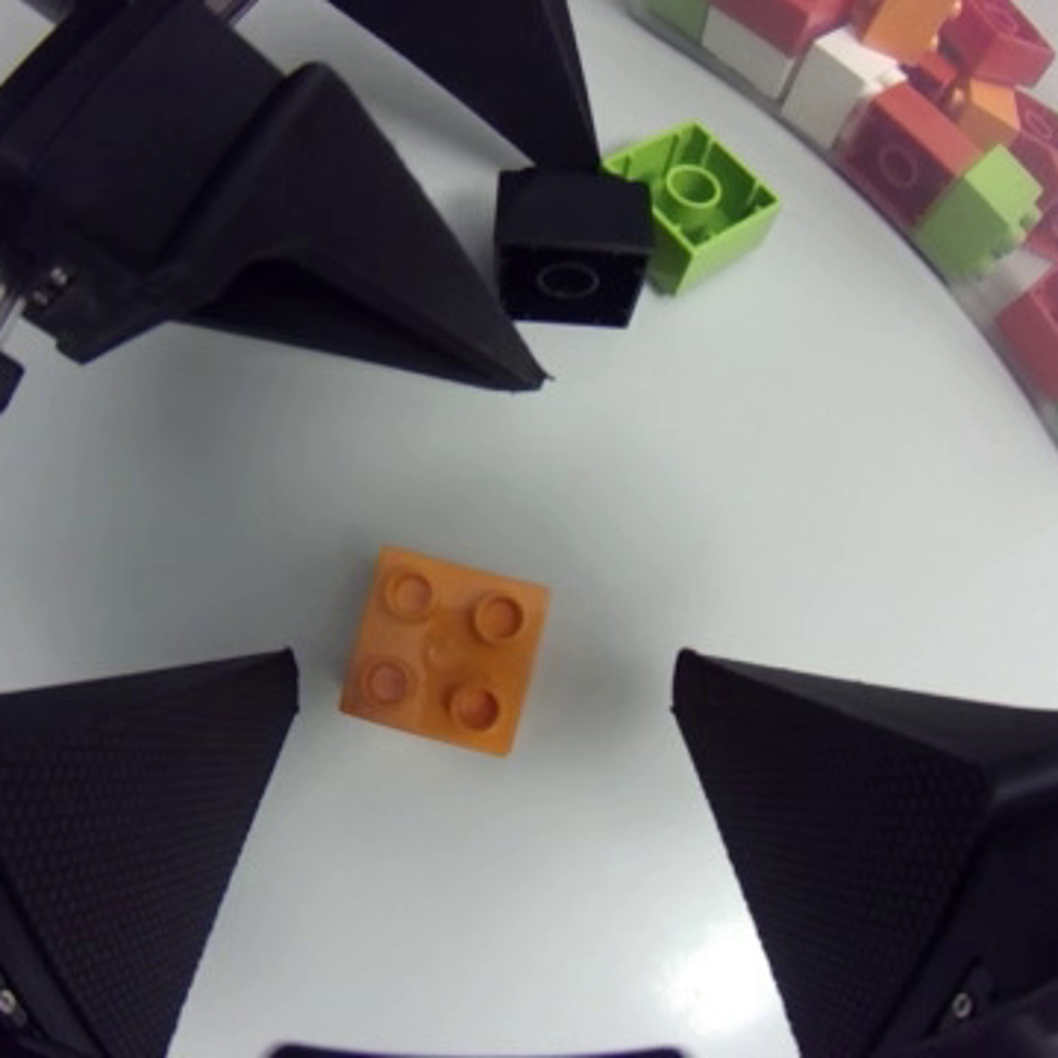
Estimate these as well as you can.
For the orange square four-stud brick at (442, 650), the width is 31 mm.
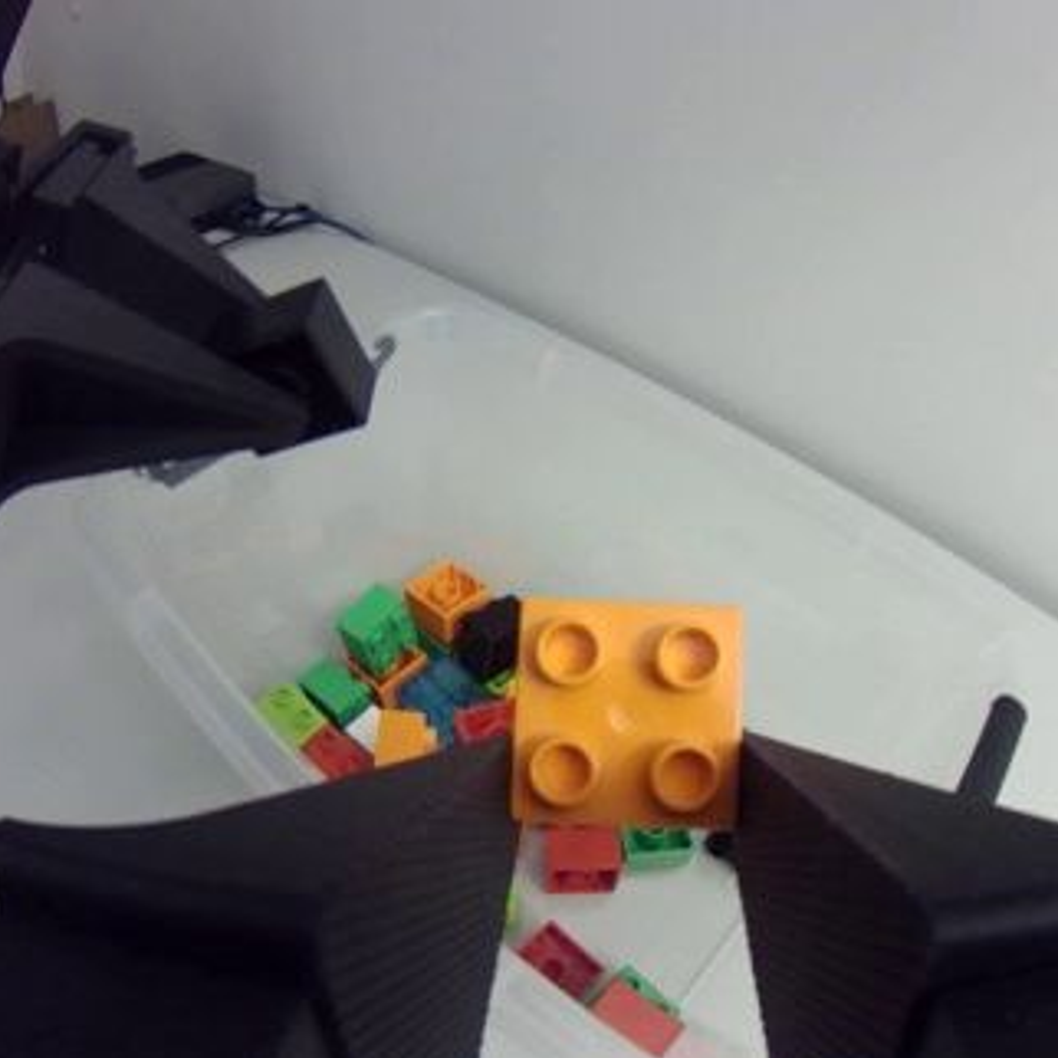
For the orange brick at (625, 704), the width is 29 mm.
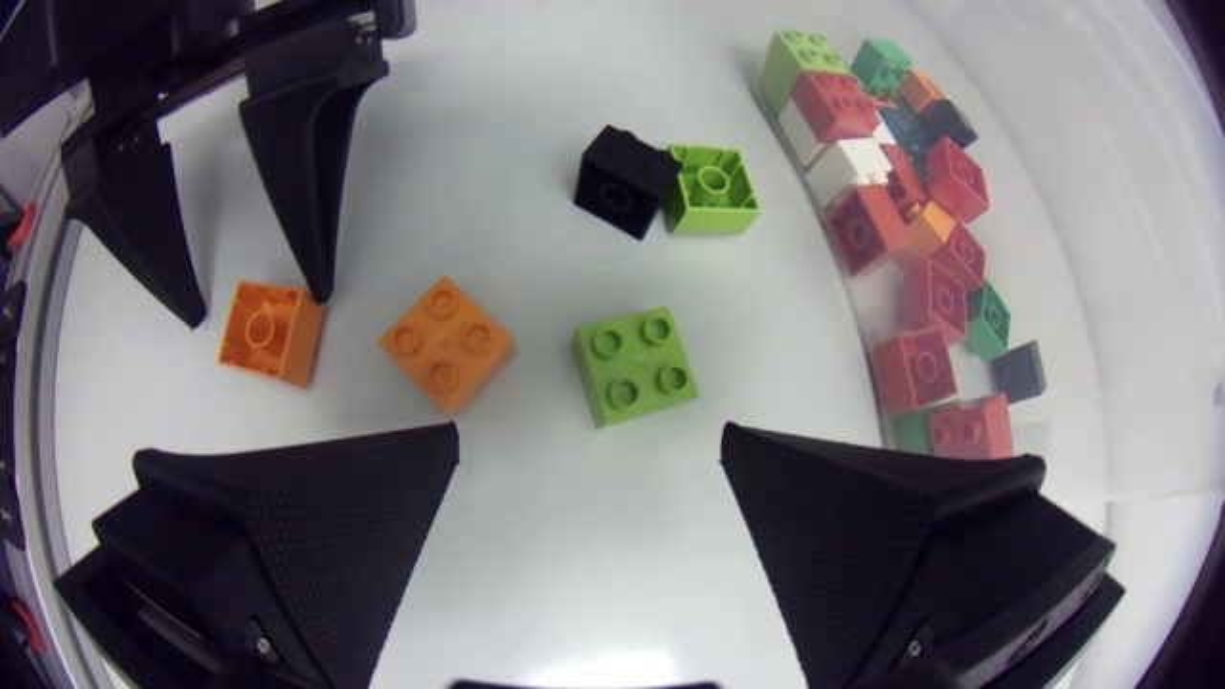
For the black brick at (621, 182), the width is 31 mm.
